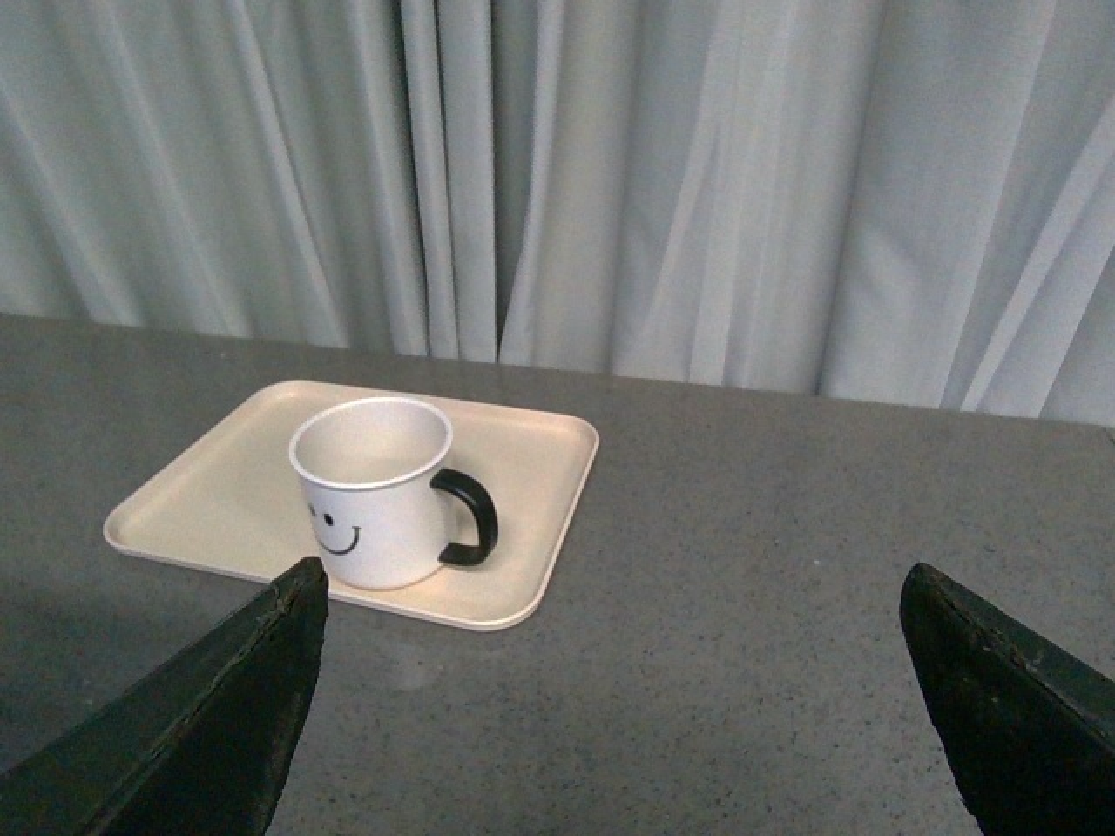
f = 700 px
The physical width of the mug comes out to 87 mm.
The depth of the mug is 467 mm.
